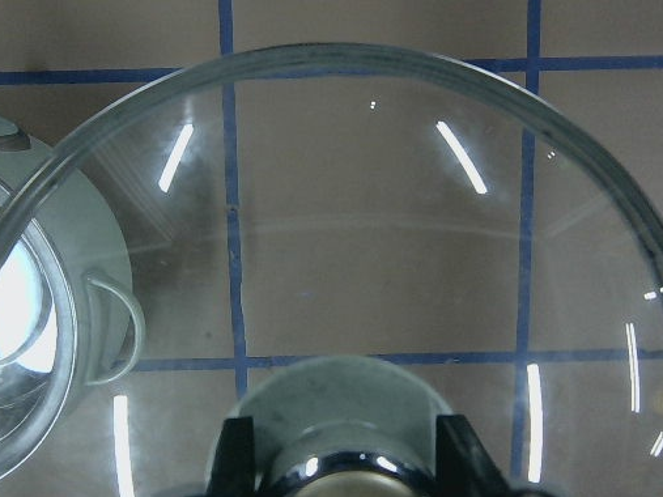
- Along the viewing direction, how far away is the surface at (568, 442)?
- 54.2 cm
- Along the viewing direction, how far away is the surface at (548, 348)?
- 52.3 cm
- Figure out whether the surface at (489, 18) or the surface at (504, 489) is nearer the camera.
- The surface at (504, 489)
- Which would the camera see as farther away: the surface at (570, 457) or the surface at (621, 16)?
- The surface at (570, 457)
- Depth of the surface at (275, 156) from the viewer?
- 47.8 cm
